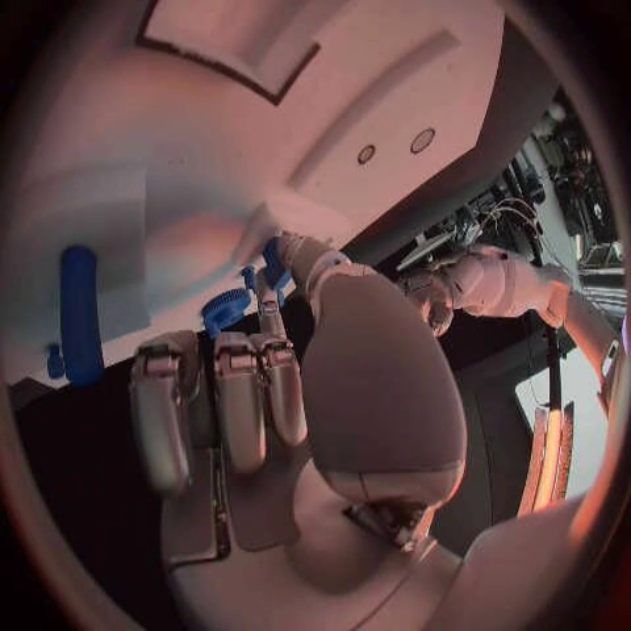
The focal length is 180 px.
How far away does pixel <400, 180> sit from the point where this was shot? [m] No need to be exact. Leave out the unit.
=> 0.14
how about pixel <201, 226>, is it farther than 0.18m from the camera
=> No
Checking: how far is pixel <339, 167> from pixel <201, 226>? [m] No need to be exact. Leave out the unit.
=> 0.08
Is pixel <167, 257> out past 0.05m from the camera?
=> Yes
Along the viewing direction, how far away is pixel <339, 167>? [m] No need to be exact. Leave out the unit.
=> 0.09
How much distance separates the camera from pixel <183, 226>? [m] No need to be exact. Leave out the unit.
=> 0.08
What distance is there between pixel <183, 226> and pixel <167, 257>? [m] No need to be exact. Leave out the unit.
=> 0.02
